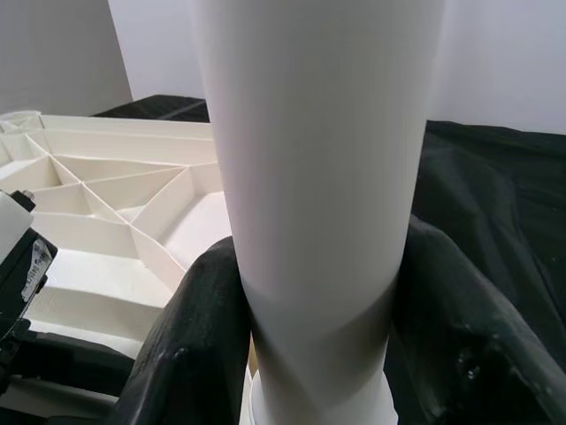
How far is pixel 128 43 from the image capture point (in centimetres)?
84.9

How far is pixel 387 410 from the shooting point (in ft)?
0.308

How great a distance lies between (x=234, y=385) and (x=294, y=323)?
1.5 cm

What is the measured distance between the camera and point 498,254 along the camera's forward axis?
0.351 m

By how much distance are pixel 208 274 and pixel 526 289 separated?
1.088 ft

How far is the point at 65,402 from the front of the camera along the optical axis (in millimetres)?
204

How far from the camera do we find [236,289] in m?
0.068

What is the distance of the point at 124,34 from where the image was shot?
0.842 m

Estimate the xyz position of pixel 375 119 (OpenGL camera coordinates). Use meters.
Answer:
(0.013, 0.013, -0.052)

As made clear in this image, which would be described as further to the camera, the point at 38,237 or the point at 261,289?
the point at 38,237

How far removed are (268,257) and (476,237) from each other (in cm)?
37.6

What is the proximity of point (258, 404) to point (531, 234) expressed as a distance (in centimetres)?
40.8

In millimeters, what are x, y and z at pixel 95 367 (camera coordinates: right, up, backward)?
(-109, -92, -207)

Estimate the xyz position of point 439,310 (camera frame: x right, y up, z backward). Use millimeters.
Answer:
(26, -17, -59)

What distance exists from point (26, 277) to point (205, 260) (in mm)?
111

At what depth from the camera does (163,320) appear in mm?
62

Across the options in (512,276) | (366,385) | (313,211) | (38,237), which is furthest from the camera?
(512,276)

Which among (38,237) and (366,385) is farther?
(38,237)

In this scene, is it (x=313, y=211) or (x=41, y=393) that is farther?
(x=41, y=393)

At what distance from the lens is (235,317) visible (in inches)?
2.57

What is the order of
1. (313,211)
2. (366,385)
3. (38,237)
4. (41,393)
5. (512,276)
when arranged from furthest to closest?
(512,276), (41,393), (38,237), (366,385), (313,211)

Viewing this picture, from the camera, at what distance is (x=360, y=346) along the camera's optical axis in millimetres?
71

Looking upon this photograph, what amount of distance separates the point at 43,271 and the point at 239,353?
12.3cm
